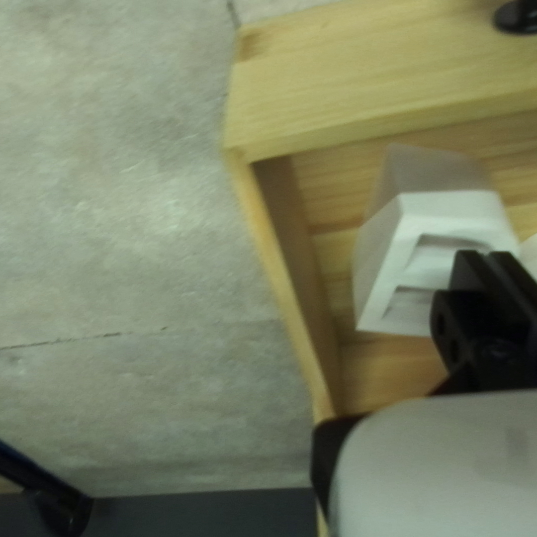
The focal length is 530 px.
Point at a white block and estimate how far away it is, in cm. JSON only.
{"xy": [427, 229], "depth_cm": 17.5}
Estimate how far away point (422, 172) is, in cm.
18.8
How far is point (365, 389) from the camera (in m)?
0.27
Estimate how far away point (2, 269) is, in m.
0.28
